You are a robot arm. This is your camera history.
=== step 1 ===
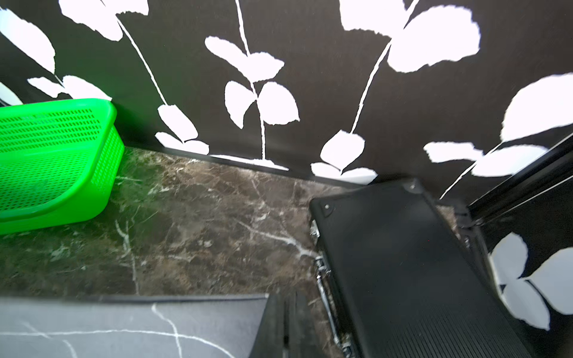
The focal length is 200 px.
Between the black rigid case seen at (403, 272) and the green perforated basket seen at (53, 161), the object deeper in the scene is the green perforated basket.
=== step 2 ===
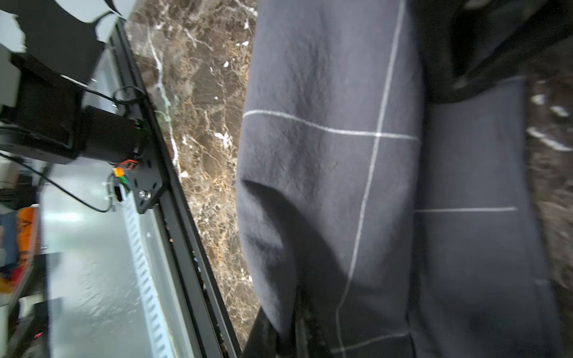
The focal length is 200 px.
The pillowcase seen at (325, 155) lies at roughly 87 millimeters from the camera.
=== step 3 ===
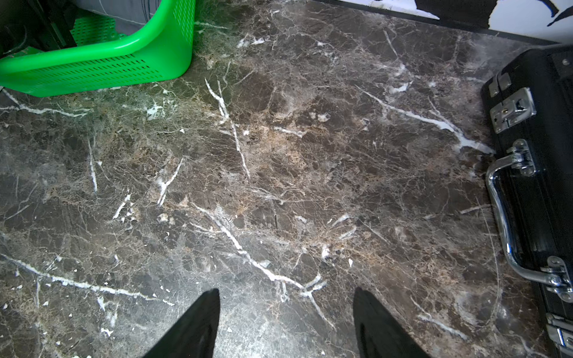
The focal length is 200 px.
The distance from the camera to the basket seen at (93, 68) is 279 millimeters.
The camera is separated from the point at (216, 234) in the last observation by 269 millimeters.
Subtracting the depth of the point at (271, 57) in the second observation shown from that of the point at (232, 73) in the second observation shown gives 147 millimeters.
